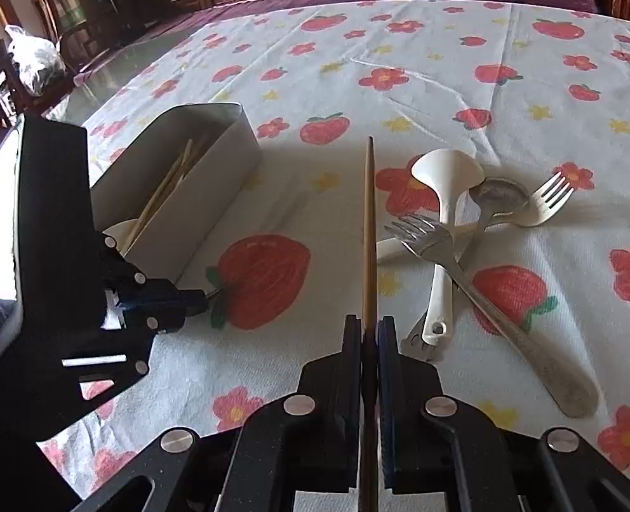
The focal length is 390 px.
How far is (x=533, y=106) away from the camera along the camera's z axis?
0.309 m

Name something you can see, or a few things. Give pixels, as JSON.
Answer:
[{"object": "chopstick", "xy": [368, 223]}]

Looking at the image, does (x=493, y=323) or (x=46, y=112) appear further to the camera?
(x=46, y=112)

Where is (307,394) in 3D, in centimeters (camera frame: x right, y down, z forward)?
(-0.3, 3.3, 9.0)

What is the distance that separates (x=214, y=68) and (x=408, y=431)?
24.67 inches

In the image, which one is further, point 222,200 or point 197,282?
point 222,200

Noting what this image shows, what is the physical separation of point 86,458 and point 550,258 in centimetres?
34.5

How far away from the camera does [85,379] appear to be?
0.157 meters

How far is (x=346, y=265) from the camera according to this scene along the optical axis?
25.8 cm

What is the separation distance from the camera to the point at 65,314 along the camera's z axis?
0.092 metres

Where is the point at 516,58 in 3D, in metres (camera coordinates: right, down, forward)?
(0.229, -0.229, 0.368)

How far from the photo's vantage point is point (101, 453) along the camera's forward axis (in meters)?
0.217

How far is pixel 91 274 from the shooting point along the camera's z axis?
105 mm

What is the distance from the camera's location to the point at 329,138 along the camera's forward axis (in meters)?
0.353

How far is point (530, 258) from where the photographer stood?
0.719 feet

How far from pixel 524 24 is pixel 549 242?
0.407 m

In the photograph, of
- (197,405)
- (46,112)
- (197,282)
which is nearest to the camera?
(197,405)

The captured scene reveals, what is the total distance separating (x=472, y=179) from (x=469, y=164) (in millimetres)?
12
